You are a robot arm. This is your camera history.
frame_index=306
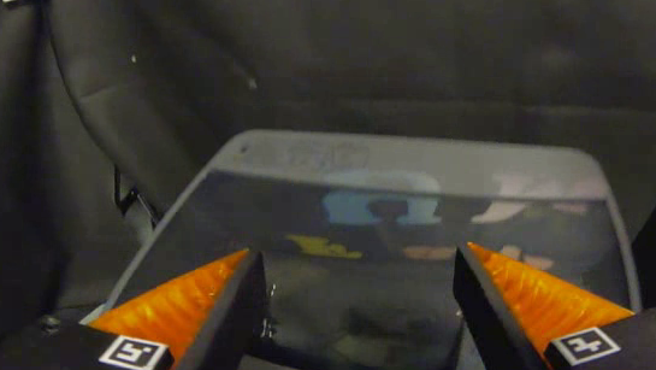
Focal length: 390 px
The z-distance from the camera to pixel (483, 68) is 56.0 centimetres.
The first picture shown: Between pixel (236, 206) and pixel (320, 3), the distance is 38.5 centimetres.
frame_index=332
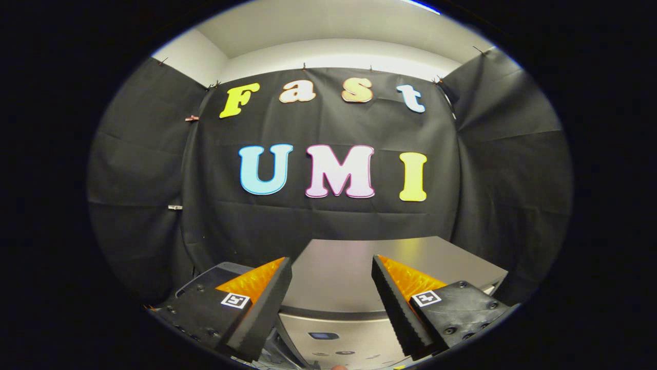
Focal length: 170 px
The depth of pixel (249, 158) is 83.2 centimetres.
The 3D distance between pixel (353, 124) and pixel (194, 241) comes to 130.5 centimetres.
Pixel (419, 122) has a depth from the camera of 82.3 centimetres.
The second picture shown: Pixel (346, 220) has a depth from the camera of 83.3 centimetres.
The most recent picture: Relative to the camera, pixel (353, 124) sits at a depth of 83.8 centimetres.
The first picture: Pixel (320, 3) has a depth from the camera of 53.2 centimetres.
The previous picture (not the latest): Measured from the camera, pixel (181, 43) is 63.5 centimetres away.
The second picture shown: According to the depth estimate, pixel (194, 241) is 78.7 centimetres from the camera.
